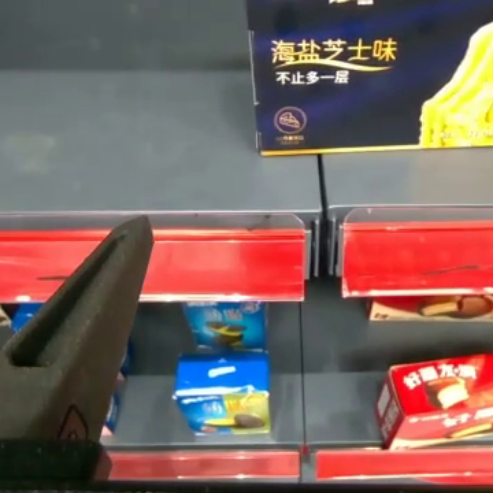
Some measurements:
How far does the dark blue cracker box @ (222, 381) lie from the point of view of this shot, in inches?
Around 17.7 in.

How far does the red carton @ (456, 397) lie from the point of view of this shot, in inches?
Around 18.1 in.

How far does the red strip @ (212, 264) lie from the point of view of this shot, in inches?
Around 9.0 in.

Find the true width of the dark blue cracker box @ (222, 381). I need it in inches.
Around 3.7 in.

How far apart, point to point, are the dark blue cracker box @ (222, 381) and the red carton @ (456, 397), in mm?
Around 241 mm.

